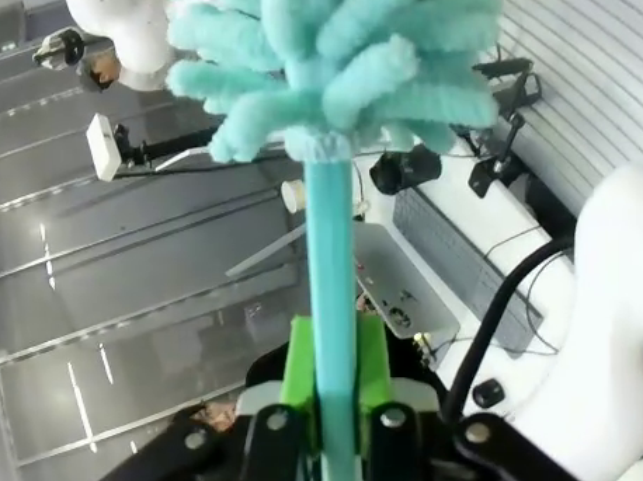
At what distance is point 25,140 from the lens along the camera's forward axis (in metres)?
3.617

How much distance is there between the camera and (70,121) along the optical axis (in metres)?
3.859

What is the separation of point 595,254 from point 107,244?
334.4 cm

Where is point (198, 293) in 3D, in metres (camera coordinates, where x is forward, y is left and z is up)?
(3.177, 0.784, -0.342)

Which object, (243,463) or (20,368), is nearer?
(243,463)

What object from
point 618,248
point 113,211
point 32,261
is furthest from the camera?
point 113,211

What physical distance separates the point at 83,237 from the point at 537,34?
319.0 centimetres

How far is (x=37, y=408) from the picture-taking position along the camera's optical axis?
2.429m

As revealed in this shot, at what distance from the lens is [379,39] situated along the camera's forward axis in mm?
93

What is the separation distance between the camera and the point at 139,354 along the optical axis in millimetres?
2822

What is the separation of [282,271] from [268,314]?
35.4 centimetres

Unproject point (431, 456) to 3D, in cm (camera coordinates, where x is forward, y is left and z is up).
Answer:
(9.8, -2.3, -4.5)

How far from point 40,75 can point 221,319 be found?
10.140 ft

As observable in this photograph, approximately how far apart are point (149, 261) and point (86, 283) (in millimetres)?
453

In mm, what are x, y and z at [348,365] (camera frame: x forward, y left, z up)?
(118, -6, -29)

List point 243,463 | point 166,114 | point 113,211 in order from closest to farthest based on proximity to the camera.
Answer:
point 243,463
point 113,211
point 166,114

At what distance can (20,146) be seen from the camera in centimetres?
356.2

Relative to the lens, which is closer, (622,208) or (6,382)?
(622,208)

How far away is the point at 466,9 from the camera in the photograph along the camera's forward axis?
0.299 ft

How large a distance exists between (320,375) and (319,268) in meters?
0.027

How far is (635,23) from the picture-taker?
1.933 feet

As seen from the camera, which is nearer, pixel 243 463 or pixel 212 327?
pixel 243 463

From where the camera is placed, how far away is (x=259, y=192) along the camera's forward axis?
3.900 m
